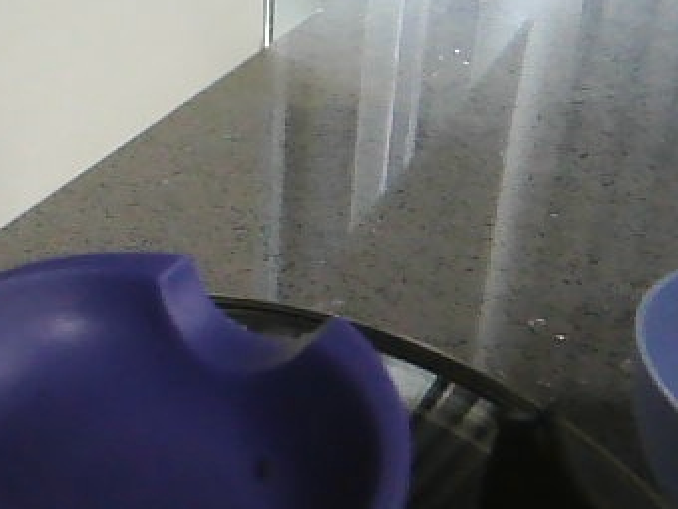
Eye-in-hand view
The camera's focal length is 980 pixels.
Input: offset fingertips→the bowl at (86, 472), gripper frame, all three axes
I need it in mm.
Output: Left: 12 millimeters, up: 6 millimeters and back: 7 millimeters.
